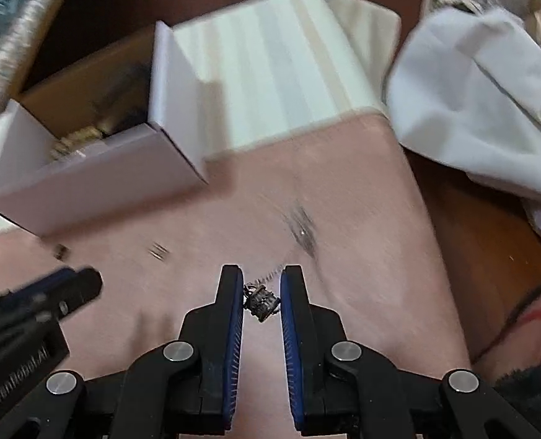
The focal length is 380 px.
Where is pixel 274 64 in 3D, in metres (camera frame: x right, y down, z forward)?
(0.004, -0.135, 0.316)

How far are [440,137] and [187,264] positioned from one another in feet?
1.86

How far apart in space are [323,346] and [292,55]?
0.952ft

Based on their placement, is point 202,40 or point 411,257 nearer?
point 411,257

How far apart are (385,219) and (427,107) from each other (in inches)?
21.06

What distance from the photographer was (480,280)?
586mm

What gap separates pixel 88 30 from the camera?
1441mm

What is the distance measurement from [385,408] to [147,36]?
31.2cm

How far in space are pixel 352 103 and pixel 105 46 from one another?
1.39m

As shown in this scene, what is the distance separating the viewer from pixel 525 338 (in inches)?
18.83

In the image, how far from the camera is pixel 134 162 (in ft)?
0.80

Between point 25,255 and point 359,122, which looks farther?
point 25,255

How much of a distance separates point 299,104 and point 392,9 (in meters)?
0.92

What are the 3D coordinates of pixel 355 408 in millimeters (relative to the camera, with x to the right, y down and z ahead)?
(16, 37, 66)

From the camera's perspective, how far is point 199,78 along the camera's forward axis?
33.7 cm

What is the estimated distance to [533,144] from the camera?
1.576 feet

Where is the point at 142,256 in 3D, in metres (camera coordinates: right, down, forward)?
(-0.092, 0.028, 0.267)

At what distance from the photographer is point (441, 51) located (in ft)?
1.94

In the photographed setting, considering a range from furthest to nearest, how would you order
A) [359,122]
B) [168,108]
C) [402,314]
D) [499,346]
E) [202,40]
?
[499,346], [202,40], [359,122], [168,108], [402,314]

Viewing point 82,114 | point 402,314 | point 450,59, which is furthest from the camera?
point 450,59

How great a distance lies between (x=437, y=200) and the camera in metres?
0.67

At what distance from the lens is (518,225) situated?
597 mm

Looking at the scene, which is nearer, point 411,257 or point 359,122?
point 411,257
